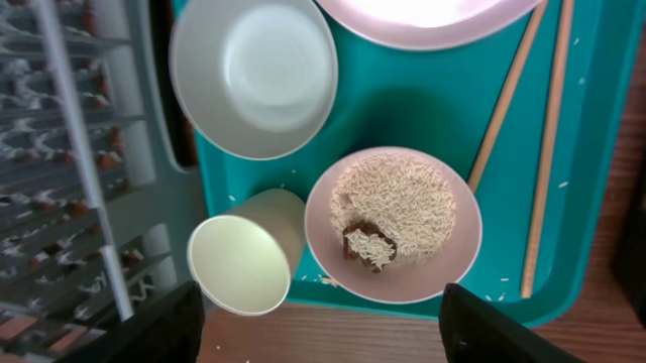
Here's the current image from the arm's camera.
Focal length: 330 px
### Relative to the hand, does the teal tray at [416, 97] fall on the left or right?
Right, I think.

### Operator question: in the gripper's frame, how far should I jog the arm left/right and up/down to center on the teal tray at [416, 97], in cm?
The in-plane displacement from the gripper axis to the teal tray at [416, 97] amounts to 6.9 cm right and 2.7 cm up.

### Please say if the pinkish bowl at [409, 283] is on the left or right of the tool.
Hmm, right.

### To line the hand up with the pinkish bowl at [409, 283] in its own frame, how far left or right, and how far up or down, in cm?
Move the gripper 6.7 cm right and 10.3 cm down.

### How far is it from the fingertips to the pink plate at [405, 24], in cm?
I'd put it at 19.3 cm.

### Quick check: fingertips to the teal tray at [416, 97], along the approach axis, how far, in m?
Around 0.170 m to go.

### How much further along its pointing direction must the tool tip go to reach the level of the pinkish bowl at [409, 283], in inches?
4.8 in along the approach axis.

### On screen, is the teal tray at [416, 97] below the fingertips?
No.

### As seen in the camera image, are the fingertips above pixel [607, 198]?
No.

